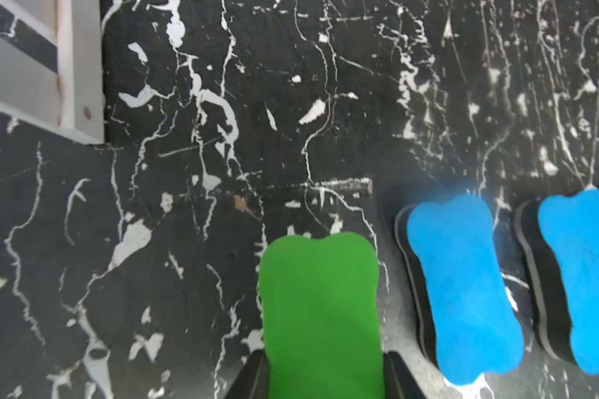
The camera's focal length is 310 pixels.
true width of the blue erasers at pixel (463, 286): 39 mm
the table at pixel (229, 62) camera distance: 149 mm
